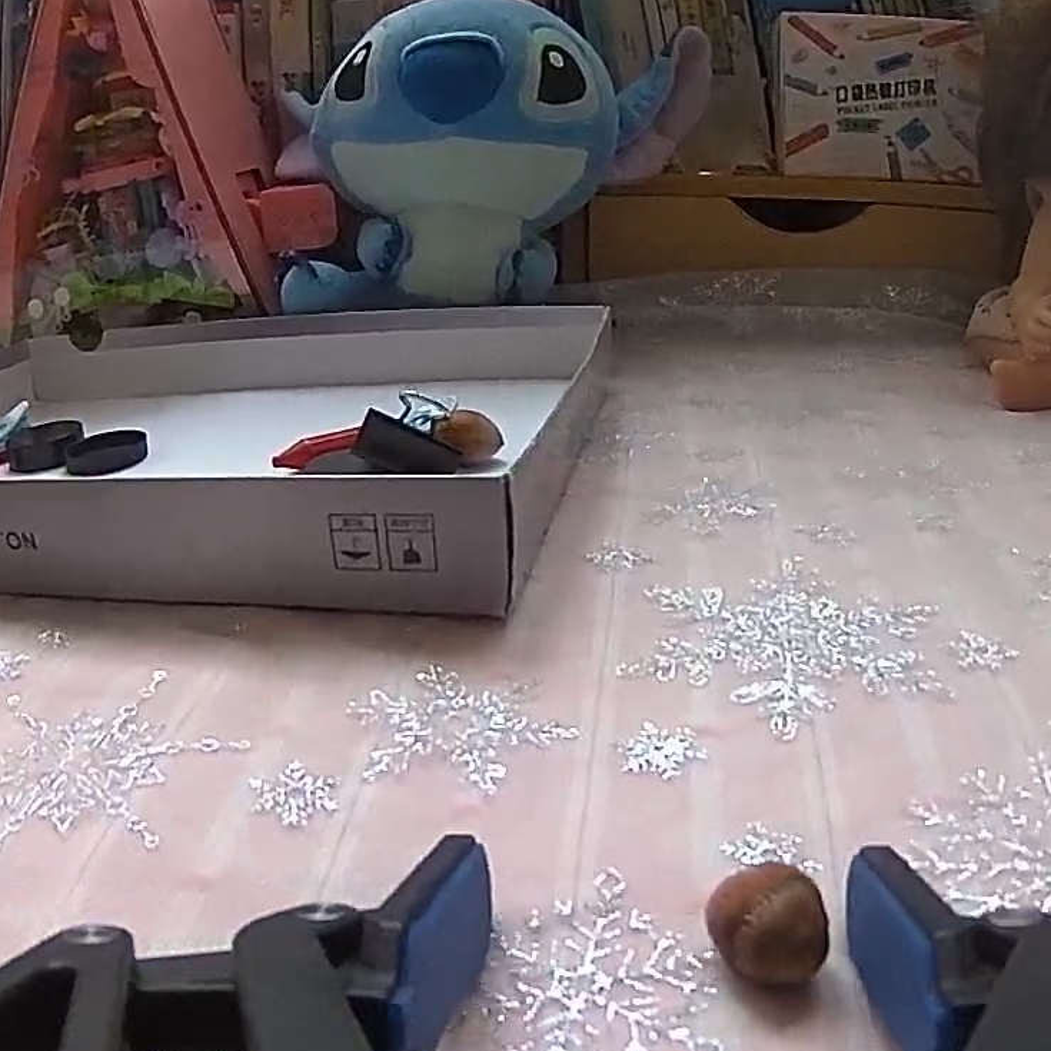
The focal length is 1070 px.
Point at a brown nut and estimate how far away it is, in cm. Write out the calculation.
Location: (768, 924)
Endpoints: (714, 948), (826, 911)
Span in the image = √((826 - 714)² + (948 - 911)²) = 118 px
Physical span ≈ 1.8 cm
Depth = focal length × physical span / span in the image = 1070 × 1.8 / 118 = 16.3 cm
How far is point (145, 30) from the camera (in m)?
0.410
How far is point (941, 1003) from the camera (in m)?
0.101
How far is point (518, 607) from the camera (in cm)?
26.6
